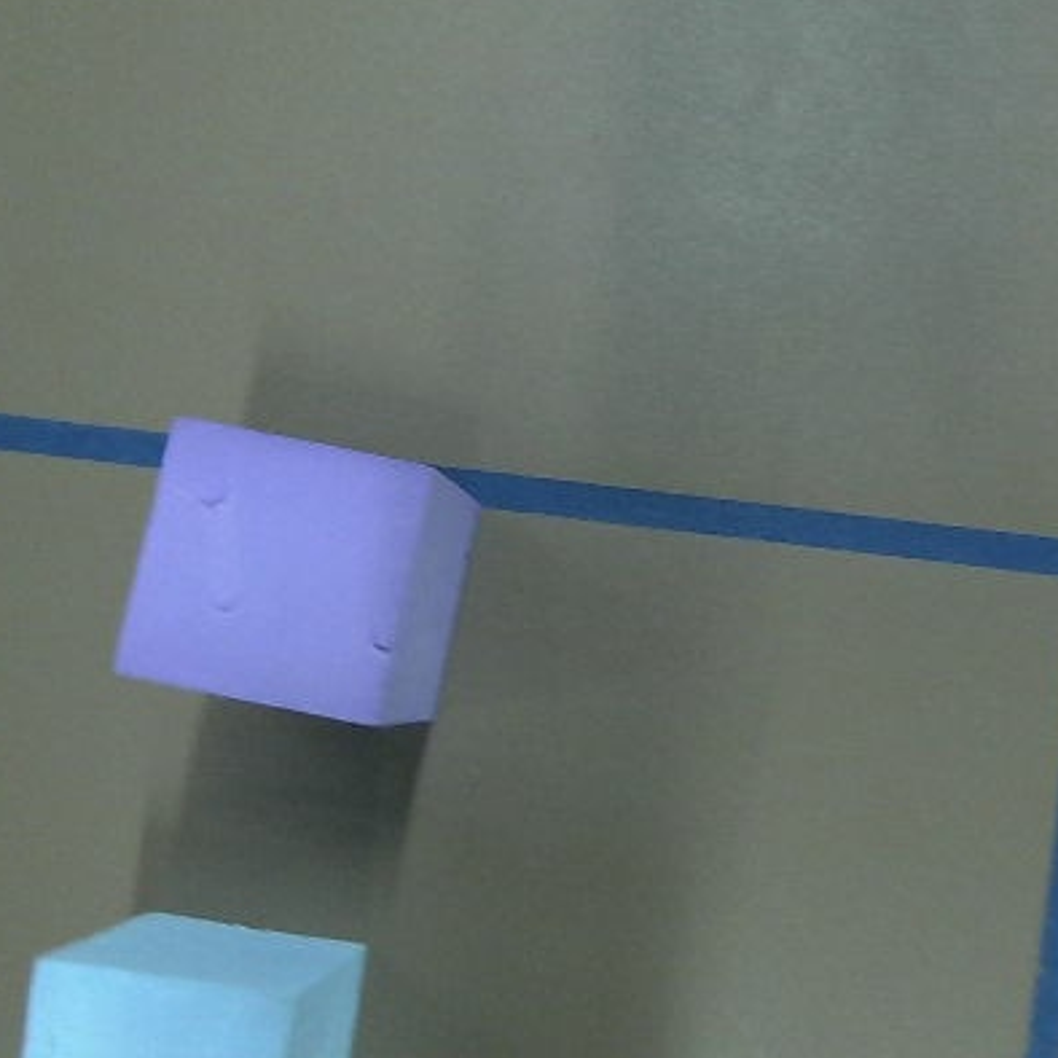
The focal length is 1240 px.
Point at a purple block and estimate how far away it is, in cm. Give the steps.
Location: (296, 586)
Edge pixels: (273, 706), (324, 448)
Size in the image = sqrt((324 - 273)^2 + (706 - 448)^2) = 263 px
Real size ≈ 5.9 cm
Depth = focal length * real size / size in the image = 1240 * 5.9 / 263 = 27.8 cm
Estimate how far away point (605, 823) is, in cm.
33.2
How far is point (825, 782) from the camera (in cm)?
33.1
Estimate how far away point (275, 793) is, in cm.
33.5
